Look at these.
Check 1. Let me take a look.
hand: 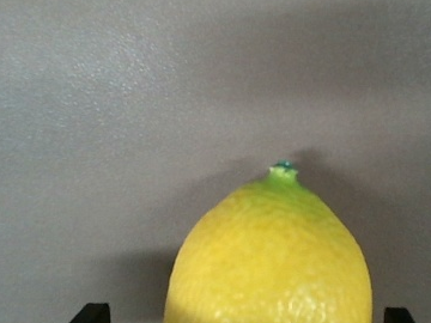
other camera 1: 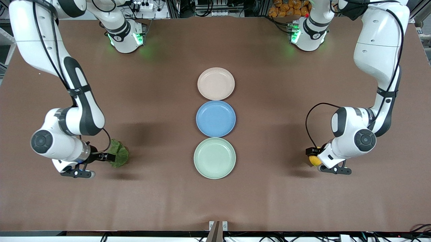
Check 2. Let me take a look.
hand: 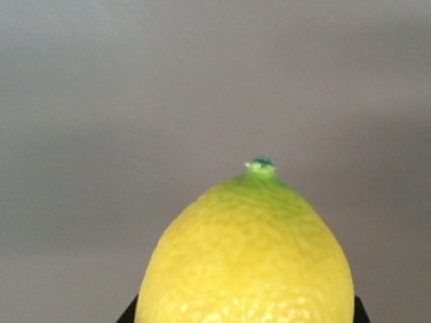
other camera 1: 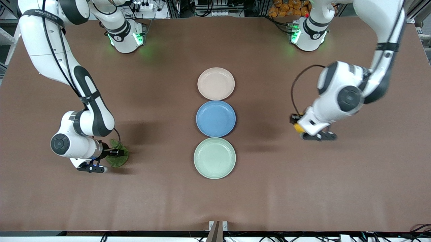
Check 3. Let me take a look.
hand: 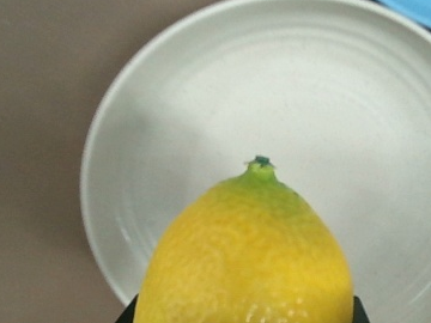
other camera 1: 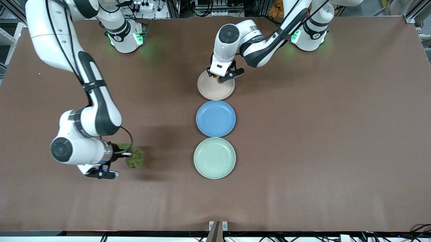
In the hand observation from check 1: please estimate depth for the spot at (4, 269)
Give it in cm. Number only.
18.1

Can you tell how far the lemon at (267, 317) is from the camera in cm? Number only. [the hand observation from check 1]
11.7

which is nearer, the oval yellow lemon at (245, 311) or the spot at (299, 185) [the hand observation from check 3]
oval yellow lemon at (245, 311)

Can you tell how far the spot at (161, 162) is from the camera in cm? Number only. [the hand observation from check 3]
22.8

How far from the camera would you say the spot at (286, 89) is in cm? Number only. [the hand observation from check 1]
15.4

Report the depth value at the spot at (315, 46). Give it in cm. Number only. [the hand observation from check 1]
15.0

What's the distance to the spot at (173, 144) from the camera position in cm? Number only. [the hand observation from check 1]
16.3

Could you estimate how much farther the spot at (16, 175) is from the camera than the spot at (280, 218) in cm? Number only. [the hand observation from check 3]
12.6

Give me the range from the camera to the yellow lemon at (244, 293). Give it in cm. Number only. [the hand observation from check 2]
11.4

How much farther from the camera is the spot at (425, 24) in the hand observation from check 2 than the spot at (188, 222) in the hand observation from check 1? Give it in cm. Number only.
9.4

